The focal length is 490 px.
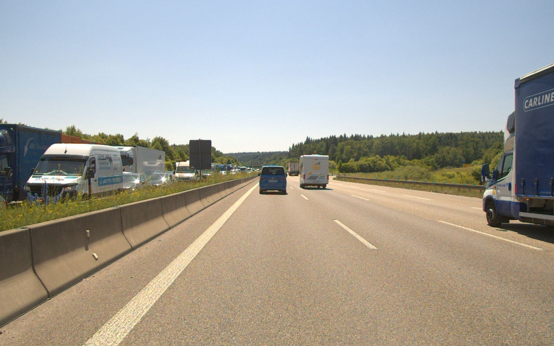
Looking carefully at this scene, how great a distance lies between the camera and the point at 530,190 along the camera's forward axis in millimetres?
12575

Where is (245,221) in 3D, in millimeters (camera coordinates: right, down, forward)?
(-910, 1363, 14243)

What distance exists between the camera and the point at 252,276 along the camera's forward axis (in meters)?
6.89

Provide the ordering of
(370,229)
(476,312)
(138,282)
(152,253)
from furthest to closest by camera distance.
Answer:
(370,229) > (152,253) > (138,282) > (476,312)

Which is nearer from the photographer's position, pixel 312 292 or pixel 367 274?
pixel 312 292

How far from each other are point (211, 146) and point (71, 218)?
2142cm

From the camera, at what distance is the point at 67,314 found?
4996 mm

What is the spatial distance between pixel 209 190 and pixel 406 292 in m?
17.1

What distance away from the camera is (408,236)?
37.6 feet

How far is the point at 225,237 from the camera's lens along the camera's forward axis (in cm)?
1083

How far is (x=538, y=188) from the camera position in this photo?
38.5 ft

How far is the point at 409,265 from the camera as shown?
25.5 ft

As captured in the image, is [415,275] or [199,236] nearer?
[415,275]

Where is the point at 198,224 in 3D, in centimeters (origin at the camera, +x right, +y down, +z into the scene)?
(-215, 136, 1345)

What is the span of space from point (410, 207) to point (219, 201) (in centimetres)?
881

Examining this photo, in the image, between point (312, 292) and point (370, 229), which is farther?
point (370, 229)

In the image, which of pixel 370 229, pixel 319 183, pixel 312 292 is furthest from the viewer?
pixel 319 183

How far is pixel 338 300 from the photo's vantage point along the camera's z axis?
5.72m

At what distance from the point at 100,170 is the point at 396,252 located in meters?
13.8

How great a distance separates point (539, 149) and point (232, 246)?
7.59m

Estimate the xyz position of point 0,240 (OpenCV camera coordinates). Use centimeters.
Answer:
(-284, 66, 504)

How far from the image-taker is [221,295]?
5.86m

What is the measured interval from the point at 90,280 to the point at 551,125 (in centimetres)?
1013
